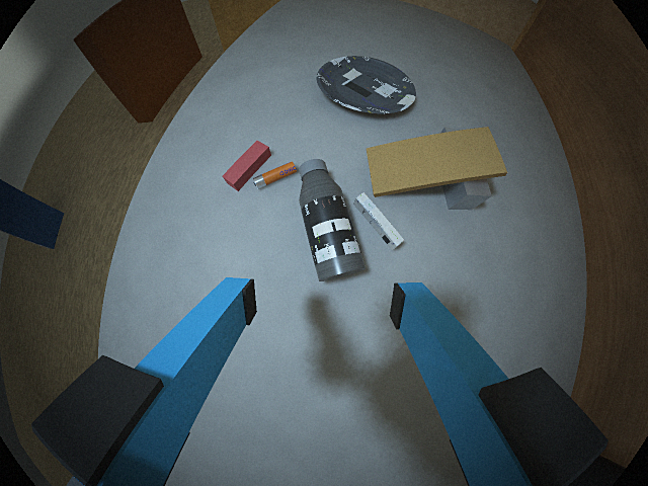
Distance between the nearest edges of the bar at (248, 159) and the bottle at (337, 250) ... 5.3 centimetres
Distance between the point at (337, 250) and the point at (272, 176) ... 12.0 centimetres
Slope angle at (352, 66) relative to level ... 26 degrees
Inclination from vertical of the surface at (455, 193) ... 0 degrees
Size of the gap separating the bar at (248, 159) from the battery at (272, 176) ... 0.9 centimetres
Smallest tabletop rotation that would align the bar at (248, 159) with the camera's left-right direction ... 54 degrees
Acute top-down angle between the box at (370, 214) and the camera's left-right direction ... 52 degrees
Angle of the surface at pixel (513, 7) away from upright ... 0 degrees
